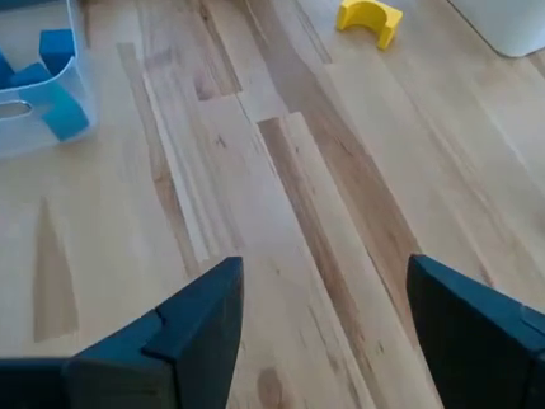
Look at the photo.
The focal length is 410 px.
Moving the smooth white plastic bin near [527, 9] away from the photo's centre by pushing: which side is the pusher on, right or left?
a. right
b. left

b.

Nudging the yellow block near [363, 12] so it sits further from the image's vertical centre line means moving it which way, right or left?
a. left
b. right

b.

